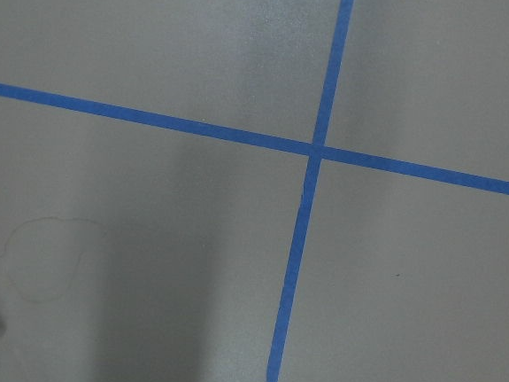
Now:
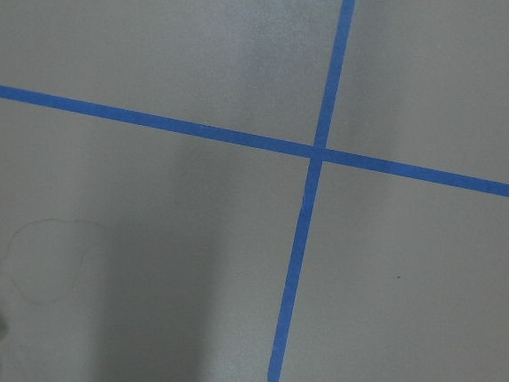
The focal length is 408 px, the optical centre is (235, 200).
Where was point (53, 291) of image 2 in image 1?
[51, 289]
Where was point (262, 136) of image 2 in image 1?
[261, 134]
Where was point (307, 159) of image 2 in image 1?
[306, 157]
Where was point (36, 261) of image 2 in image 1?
[34, 259]
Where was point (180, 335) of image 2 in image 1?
[178, 334]
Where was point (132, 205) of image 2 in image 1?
[130, 203]
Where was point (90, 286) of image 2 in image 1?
[88, 285]
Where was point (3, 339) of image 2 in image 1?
[1, 337]
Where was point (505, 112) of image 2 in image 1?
[505, 109]
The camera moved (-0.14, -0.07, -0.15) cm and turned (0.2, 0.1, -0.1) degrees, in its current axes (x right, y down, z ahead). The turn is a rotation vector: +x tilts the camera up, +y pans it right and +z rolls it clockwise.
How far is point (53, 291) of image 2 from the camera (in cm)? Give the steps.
Same point in image 1: (51, 289)
Lens distortion: small
Without the rotation = (51, 289) rotated by (-0.2, -0.1, 0.1) degrees = (50, 290)
Parallax in x = 50 − 53 = -3 px, too small to triangulate
Estimated depth ≈ 32.8 cm
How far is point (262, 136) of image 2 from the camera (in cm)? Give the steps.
Same point in image 1: (261, 134)
Lens distortion: small
Without the rotation = (261, 134) rotated by (-0.2, -0.1, 0.1) degrees = (260, 136)
Parallax in x = 260 − 262 = -2 px, too small to triangulate
Estimated depth ≈ 32.8 cm
